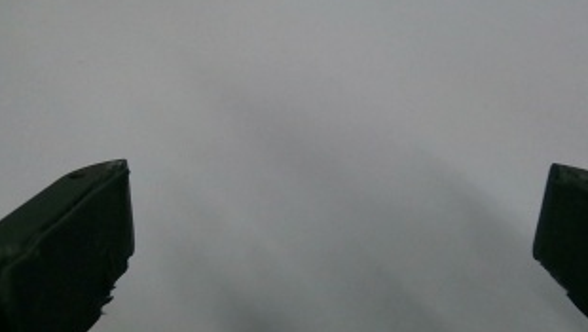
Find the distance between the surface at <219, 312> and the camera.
I'd estimate 12.6 cm.

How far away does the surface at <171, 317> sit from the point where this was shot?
The depth is 12.5 cm.

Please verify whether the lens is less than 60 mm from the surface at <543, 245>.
No.

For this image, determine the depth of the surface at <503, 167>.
That's 15.0 cm.

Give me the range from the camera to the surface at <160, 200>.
Roughly 14.5 cm from the viewpoint.

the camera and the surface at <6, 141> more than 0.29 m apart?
No.

